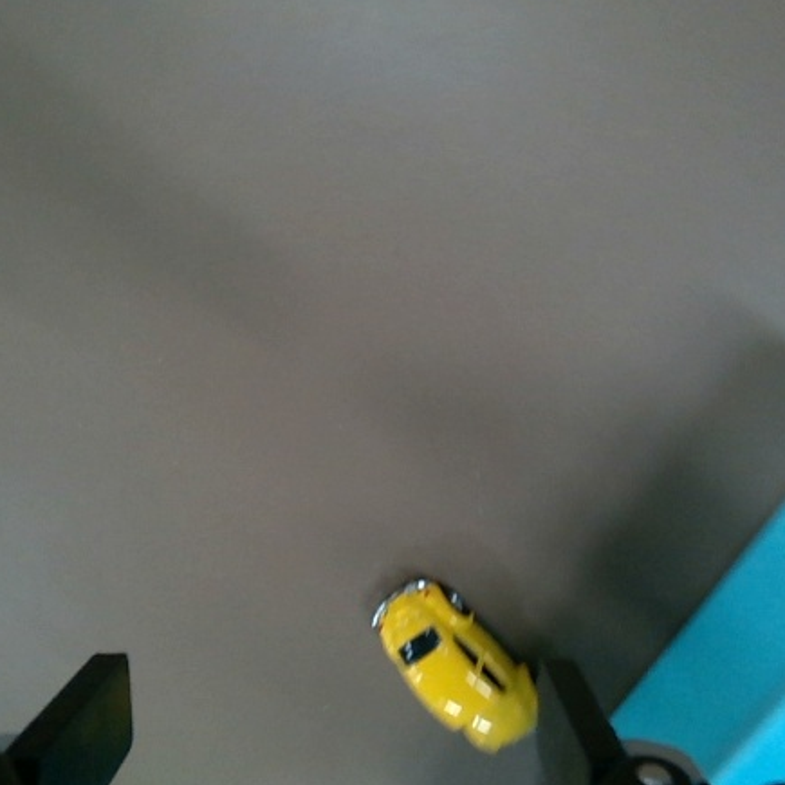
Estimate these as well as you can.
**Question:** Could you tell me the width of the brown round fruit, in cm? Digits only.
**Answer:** Not in view

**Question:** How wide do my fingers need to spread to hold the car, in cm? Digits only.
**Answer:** 5.0

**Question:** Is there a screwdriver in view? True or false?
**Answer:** False

